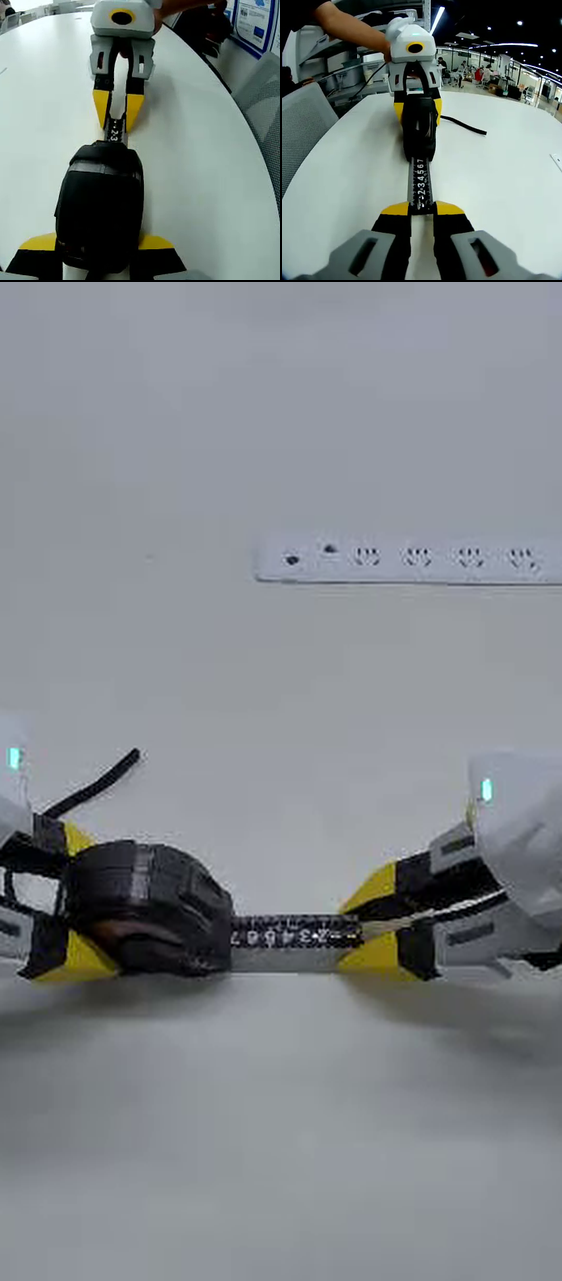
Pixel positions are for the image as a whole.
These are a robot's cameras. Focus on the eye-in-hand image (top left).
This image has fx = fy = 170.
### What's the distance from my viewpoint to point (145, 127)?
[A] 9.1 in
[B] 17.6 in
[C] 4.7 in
A

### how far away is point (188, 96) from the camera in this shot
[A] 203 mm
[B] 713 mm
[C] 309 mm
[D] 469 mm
C

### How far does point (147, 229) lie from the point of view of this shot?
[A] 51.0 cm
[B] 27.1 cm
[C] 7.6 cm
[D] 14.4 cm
D

